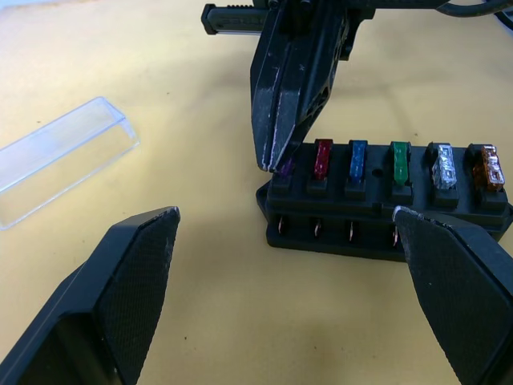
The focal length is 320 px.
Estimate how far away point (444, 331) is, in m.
0.075
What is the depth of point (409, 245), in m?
0.091
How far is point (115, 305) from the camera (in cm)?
6.2
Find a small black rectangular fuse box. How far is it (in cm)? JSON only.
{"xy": [345, 220], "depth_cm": 13.2}
